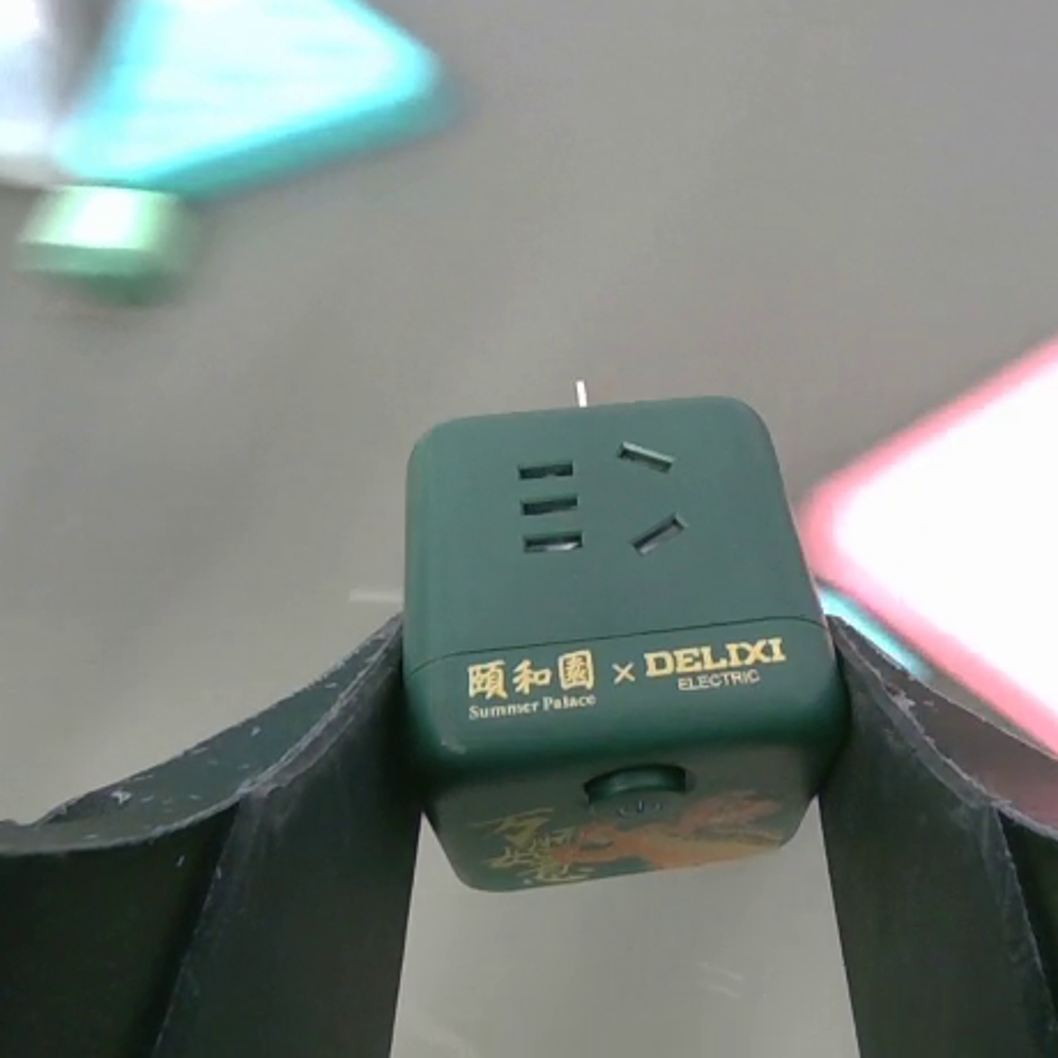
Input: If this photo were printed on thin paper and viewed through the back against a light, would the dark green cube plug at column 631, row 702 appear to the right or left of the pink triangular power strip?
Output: right
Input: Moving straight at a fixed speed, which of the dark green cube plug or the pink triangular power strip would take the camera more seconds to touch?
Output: the pink triangular power strip
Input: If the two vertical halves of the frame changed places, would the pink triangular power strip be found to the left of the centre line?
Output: yes
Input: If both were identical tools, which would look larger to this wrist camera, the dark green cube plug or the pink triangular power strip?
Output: the dark green cube plug
